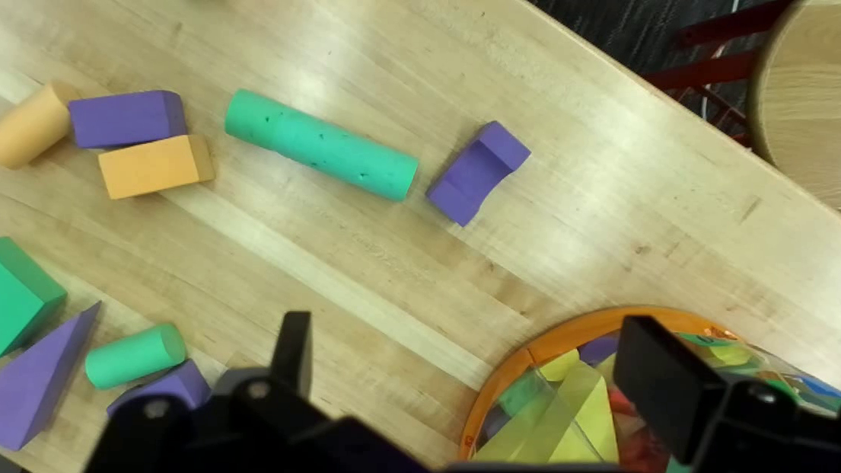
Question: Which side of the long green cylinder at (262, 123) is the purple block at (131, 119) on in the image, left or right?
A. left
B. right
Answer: A. left

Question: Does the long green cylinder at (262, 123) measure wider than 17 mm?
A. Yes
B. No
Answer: A. Yes

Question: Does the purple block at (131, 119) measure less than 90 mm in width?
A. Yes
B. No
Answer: A. Yes

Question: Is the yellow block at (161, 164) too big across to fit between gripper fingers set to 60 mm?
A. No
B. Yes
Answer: A. No

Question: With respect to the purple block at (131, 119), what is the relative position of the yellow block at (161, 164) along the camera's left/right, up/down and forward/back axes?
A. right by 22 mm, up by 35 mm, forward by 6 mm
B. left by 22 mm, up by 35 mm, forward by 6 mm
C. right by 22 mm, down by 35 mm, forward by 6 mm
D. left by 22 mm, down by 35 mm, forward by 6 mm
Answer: C. right by 22 mm, down by 35 mm, forward by 6 mm

